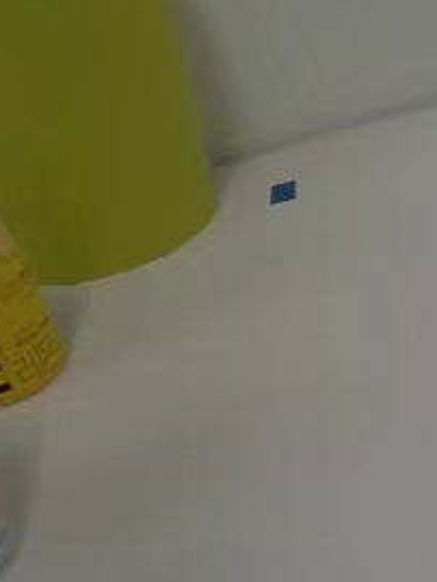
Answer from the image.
(1) Checking: how far is the spot at pixel (156, 63) from my camera right now?
1) 556 millimetres 2) 338 millimetres 3) 914 millimetres
Solution: 1
(2) Checking: how far is the spot at pixel (236, 349) from my camera right now?
1) 910 millimetres 2) 1294 millimetres 3) 640 millimetres 4) 450 millimetres
Solution: 4
(3) Checking: how far is the spot at pixel (271, 159) from my camera right now?
1) 705 millimetres 2) 429 millimetres
Solution: 1
